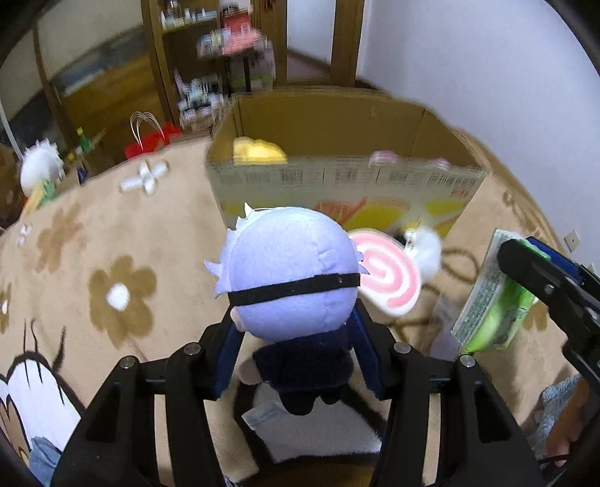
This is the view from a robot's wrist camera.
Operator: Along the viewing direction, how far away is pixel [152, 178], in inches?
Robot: That's 12.2 inches.
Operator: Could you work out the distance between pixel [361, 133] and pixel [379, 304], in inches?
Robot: It comes to 8.7 inches.
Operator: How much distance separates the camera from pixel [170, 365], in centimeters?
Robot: Around 6.3 centimeters.
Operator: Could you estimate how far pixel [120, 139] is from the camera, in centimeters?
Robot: 97.5 centimeters or so.
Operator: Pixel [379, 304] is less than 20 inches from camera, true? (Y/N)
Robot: Y
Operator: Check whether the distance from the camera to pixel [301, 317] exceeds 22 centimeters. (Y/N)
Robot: N
